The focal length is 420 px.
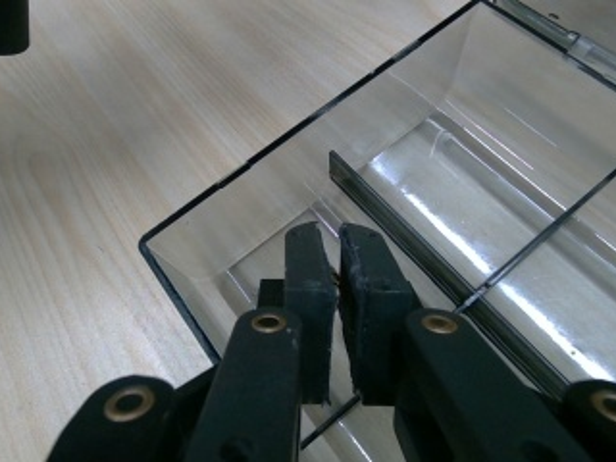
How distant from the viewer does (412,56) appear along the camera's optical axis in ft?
0.398

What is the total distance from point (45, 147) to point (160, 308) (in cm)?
9.7

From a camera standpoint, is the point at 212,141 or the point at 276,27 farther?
the point at 276,27

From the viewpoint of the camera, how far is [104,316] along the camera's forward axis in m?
0.146

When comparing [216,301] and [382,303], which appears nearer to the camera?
[382,303]

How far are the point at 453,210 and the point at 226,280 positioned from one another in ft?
0.272

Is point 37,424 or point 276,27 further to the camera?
point 276,27

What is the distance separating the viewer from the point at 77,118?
184 millimetres

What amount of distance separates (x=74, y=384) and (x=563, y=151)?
190mm

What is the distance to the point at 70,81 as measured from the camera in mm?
194

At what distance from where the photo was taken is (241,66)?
0.610 feet

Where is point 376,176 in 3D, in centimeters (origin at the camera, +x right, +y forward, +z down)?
(2.5, 15.6, -2.0)

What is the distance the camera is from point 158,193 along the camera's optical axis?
16.4cm

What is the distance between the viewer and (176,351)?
0.139m

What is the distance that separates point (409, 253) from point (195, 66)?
0.419 feet

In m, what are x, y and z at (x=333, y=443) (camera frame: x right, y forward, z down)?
(0.008, 0.123, 0.062)

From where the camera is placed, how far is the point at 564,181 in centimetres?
14.8

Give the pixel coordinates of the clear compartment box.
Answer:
(178, 262)

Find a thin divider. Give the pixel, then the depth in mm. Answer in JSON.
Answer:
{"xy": [324, 426], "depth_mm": 124}
